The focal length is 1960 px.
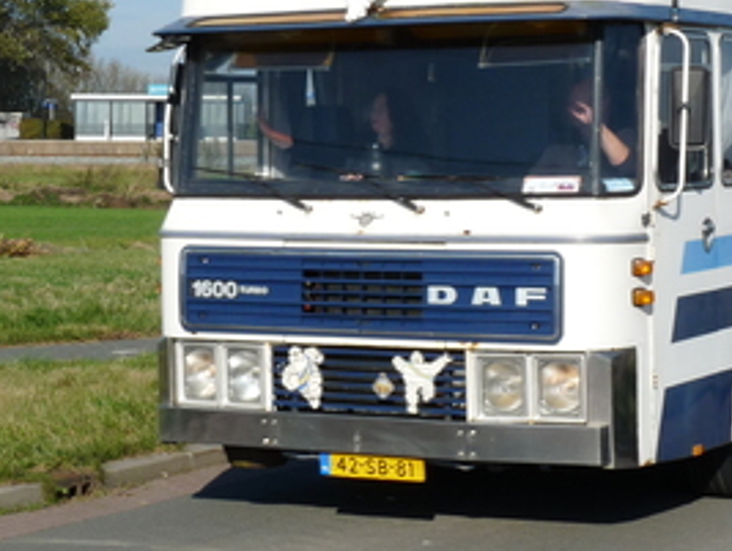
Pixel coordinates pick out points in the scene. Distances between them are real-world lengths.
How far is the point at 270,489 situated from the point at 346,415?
1858 mm

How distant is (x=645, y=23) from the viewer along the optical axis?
9.43 meters

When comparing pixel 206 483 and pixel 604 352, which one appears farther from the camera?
pixel 206 483

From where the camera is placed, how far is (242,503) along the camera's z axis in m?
10.9

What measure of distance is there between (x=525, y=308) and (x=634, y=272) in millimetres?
545

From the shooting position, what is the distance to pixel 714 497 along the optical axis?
36.1ft

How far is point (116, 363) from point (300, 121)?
6943 mm

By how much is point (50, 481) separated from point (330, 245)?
2431 mm

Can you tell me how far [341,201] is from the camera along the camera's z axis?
31.6ft

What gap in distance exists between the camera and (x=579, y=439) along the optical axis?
9285mm

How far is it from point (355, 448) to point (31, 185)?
5656cm

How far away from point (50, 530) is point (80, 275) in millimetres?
17961

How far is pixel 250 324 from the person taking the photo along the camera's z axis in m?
9.92

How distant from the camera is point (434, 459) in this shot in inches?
372

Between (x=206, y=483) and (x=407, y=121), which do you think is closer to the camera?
(x=407, y=121)

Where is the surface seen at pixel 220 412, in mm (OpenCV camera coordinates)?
(-743, 700, 10011)

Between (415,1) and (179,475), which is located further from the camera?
(179,475)

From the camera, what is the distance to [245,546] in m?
9.54

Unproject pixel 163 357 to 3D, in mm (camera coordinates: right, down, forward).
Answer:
(-1055, 427, 10174)

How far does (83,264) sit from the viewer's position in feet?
101

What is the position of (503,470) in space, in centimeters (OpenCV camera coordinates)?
(83, 118, 1193)
